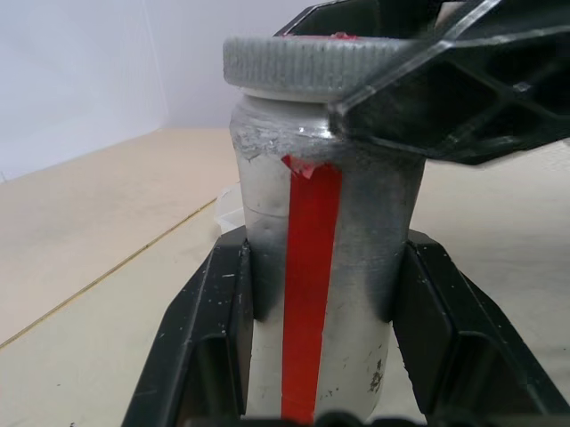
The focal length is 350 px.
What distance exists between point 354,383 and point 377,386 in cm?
1.3

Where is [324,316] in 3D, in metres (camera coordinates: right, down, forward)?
(0.008, 0.022, 0.075)

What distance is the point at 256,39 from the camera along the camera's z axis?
0.060 metres

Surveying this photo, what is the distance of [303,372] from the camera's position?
0.274ft

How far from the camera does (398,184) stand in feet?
0.217

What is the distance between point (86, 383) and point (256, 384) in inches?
5.30

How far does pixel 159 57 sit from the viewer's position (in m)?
0.809

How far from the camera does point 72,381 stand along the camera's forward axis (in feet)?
0.609

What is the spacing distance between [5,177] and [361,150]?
2.188 feet

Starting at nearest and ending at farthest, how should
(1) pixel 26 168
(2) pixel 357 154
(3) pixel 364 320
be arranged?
(2) pixel 357 154 < (3) pixel 364 320 < (1) pixel 26 168

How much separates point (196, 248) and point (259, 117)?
25.4 centimetres

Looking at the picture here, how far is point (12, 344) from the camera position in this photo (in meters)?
0.216

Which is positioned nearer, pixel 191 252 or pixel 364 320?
pixel 364 320

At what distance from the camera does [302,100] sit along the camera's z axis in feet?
0.199

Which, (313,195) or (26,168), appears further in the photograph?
(26,168)

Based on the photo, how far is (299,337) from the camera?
7.8 centimetres

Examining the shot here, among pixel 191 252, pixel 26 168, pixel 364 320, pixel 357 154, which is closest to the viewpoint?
pixel 357 154

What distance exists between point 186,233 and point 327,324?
0.273 meters

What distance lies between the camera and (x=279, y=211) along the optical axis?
70 millimetres

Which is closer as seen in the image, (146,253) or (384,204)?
(384,204)

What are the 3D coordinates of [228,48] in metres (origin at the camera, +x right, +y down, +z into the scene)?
(-0.011, -0.031, 0.065)

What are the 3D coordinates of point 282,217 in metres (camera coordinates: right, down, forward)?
(-0.001, 0.001, 0.070)

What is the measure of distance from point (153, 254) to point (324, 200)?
10.58 inches
